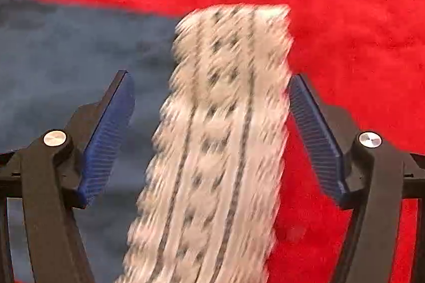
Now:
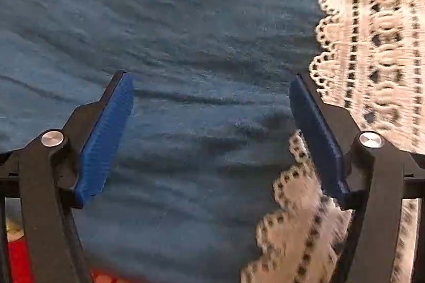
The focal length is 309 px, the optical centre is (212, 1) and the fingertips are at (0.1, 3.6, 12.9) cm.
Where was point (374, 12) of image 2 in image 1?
[209, 116]
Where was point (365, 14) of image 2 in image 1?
[200, 118]
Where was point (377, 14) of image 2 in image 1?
[212, 118]
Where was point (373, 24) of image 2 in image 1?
[206, 128]
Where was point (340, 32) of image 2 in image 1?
[177, 136]
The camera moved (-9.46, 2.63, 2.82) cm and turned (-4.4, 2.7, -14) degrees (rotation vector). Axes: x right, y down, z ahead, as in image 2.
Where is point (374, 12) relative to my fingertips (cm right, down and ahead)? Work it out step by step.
Same point in image 1: (209, 116)
Lens distortion: too large to triangulate
Estimated depth ≈ 13.9 cm
Right of the camera ≈ 8.1 cm
Down from the camera ≈ 0.5 cm
From the fingertips = (right, down, depth) - fingertips = (8.1, 0.5, 13.9) - (0.1, 3.6, 12.9) = (8.0, -3.1, 1.0) cm
If I closed now, would that point be between the fingertips? no
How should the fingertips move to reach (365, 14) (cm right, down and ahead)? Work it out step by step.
Same point in image 1: (200, 118)
Lens distortion: too large to triangulate
Estimated depth ≈ 14.0 cm
Right of the camera ≈ 7.6 cm
Down from the camera ≈ 0.6 cm
From the fingertips = (right, down, depth) - fingertips = (7.6, 0.6, 14.0) - (0.1, 3.6, 12.9) = (7.5, -3.0, 1.1) cm
If I closed now, would that point be between the fingertips? no
